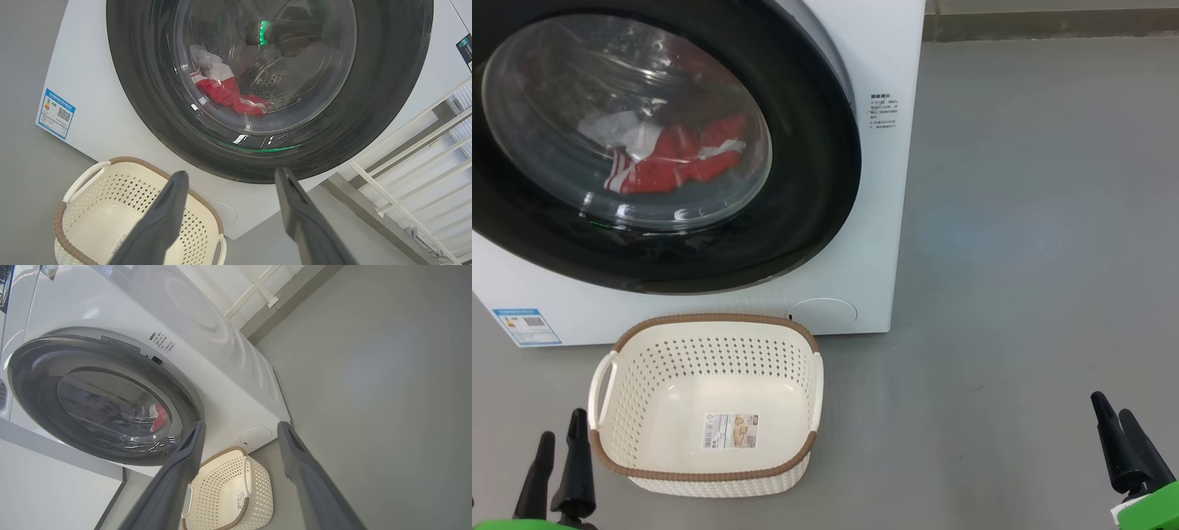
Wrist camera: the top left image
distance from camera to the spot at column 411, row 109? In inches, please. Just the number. 15.4
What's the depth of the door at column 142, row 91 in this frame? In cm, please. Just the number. 38.9
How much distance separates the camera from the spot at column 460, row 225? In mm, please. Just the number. 1539
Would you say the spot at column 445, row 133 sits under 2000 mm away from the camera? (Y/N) Y
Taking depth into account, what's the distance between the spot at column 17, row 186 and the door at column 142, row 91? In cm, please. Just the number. 30.8
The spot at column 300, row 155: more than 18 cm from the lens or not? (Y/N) Y
